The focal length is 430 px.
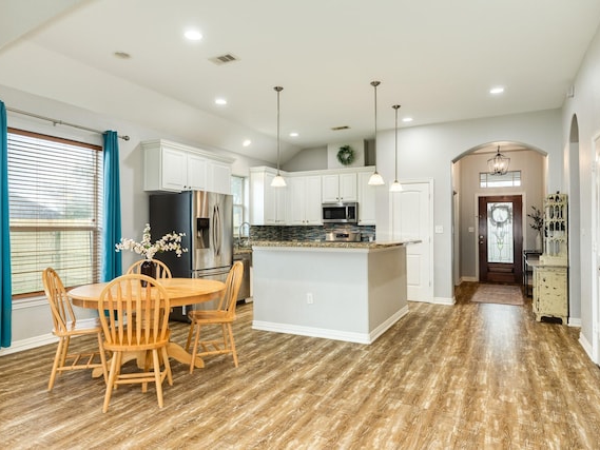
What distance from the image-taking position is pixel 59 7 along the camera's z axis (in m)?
2.49

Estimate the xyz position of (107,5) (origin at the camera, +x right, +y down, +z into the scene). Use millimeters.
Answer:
(-1450, -1648, 3172)

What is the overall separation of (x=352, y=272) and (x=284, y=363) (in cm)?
125

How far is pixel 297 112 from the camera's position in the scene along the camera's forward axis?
6164 millimetres

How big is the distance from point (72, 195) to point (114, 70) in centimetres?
148

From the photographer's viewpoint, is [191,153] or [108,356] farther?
[191,153]

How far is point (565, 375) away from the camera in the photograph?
347cm

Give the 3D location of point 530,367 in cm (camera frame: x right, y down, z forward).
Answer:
(198, 122, 369)

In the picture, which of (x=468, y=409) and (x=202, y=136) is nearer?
(x=468, y=409)

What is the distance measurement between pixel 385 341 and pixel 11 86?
4.50m

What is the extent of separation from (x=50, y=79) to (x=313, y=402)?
391 cm

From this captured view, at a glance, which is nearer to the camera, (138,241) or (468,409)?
(468,409)

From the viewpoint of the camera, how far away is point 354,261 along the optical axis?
450 centimetres

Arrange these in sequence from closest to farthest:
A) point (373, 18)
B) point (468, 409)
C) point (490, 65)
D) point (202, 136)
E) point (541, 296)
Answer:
point (468, 409), point (373, 18), point (490, 65), point (541, 296), point (202, 136)

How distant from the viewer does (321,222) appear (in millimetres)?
8197

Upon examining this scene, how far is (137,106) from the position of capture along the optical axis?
5209 millimetres

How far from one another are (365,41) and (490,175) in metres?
6.73

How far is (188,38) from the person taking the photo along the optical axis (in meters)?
3.72

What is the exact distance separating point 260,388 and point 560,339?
335 cm

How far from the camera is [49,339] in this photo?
4.43m

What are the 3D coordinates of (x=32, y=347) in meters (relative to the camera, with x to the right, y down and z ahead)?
(-2.70, 1.23, 4.24)

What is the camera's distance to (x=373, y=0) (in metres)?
3.17

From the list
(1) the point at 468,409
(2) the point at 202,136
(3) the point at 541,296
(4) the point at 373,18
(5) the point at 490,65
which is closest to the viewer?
(1) the point at 468,409
